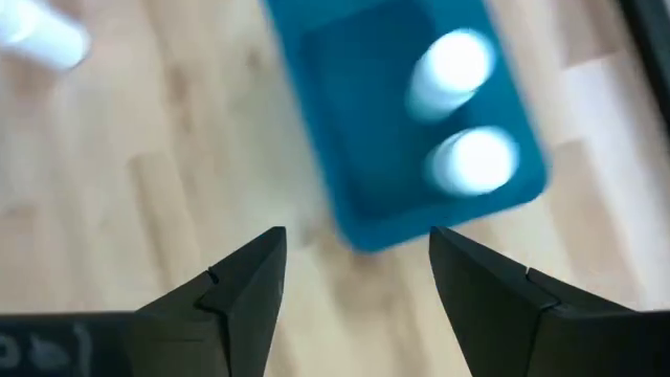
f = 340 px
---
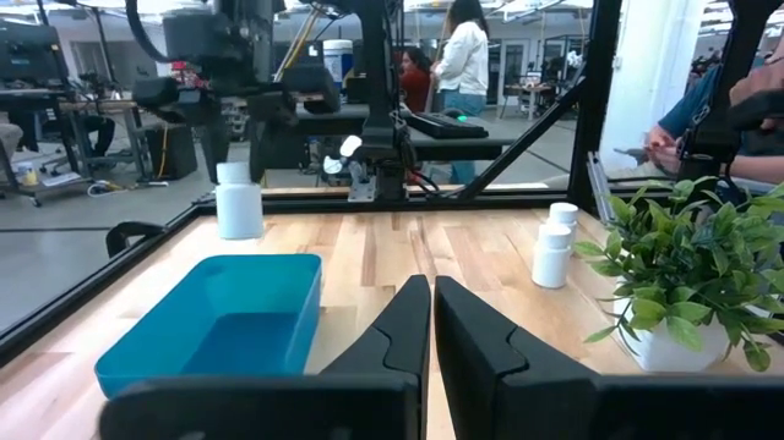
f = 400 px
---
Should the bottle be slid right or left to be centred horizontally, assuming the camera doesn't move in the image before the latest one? Left.
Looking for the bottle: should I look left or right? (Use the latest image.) Left.
